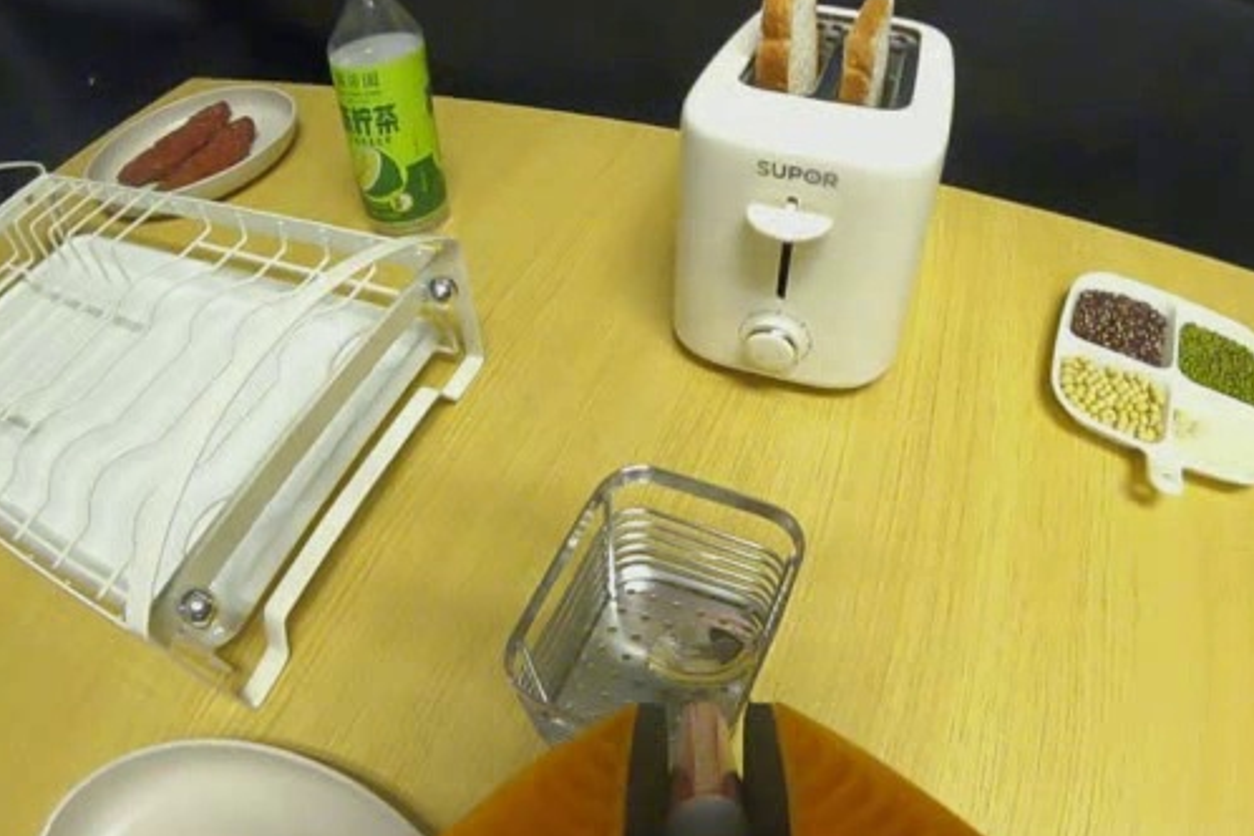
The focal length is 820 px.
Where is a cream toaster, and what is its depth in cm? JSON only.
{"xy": [812, 167], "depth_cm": 32.9}
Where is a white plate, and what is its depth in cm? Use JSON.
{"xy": [207, 829], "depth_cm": 22.8}
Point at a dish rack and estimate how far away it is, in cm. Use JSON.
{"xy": [162, 363], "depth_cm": 39.6}
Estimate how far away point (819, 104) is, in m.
0.346
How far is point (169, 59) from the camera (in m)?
0.733
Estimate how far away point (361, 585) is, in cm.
33.1
